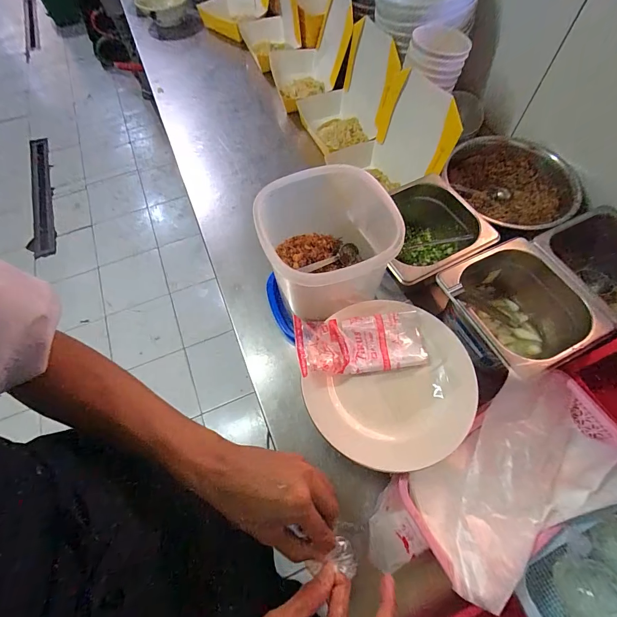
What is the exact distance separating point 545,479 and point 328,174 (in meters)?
0.44

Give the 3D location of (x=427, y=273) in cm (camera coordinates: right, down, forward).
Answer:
(16.7, -4.9, 46.9)

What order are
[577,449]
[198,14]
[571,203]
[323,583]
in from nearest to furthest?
[323,583] → [577,449] → [571,203] → [198,14]

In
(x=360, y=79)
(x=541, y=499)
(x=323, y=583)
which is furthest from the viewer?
(x=360, y=79)

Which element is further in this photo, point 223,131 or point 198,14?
point 198,14

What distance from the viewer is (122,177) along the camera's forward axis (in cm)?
191.1

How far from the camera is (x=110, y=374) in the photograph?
1.095ft

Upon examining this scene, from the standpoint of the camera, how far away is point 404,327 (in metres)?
0.42

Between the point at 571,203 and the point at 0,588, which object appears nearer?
the point at 0,588

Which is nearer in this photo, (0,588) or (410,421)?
(0,588)

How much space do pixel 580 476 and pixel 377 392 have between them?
23.9cm

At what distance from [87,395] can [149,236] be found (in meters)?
1.64

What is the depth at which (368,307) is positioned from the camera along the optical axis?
0.42 metres

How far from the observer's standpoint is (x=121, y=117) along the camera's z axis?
7.222 ft

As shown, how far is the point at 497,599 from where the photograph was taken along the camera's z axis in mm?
303

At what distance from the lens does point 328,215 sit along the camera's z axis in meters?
0.50

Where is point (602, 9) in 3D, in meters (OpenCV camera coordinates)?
(0.407, -0.415, 0.465)

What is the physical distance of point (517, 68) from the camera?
1.940ft

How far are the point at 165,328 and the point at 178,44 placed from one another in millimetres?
1015

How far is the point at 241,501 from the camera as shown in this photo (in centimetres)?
29.1

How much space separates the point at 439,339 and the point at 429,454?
0.13 metres

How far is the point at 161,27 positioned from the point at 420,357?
122.8 centimetres

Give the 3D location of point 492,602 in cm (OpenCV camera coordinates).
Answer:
(16.5, 26.5, 30.2)
